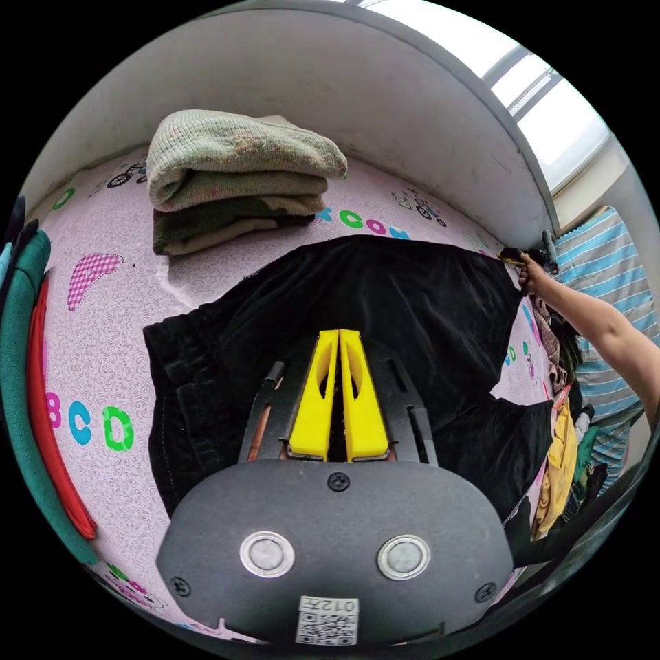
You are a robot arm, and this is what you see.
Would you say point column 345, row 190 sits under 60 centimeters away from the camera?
yes
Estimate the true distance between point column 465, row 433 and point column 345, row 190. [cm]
46.3 centimeters
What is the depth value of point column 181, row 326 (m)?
0.114 meters
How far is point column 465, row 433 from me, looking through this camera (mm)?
204 millimeters
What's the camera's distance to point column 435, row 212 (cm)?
47.5 centimeters
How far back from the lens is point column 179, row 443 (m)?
0.094 meters
